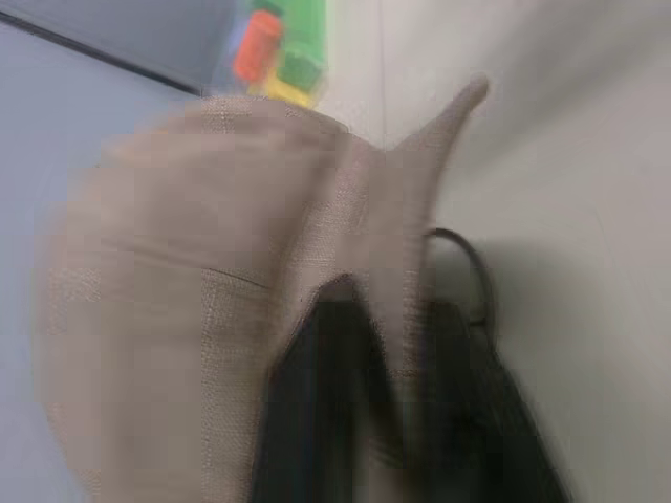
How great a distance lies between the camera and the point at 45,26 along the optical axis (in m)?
0.774

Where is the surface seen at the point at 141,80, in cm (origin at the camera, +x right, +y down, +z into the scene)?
(-40.1, -35.7, 84.3)

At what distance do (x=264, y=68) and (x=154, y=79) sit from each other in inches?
16.30

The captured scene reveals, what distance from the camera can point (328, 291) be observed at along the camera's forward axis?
0.081m

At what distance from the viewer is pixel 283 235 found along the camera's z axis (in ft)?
0.403

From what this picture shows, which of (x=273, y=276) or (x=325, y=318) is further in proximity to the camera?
(x=273, y=276)

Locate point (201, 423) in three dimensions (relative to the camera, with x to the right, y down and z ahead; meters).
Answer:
(-0.032, 0.041, 0.098)

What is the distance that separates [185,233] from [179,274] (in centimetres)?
1.2

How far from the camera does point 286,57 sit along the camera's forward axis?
0.504 m

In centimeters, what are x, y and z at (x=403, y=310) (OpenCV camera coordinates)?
(1.3, 1.1, 7.8)

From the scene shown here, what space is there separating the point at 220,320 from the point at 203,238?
23 millimetres

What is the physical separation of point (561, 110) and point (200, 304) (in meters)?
0.191

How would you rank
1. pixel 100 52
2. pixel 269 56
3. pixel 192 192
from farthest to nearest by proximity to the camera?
pixel 100 52 → pixel 269 56 → pixel 192 192

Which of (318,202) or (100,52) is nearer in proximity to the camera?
(318,202)

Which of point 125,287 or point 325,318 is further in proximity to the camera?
point 125,287

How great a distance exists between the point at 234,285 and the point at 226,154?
42mm

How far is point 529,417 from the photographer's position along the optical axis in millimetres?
64

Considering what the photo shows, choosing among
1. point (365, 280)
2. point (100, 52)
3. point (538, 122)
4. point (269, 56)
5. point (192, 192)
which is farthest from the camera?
point (100, 52)

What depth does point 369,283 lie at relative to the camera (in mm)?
90

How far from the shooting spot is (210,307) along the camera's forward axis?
0.106 meters

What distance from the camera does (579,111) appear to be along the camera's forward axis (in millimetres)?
191

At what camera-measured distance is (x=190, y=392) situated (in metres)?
0.099
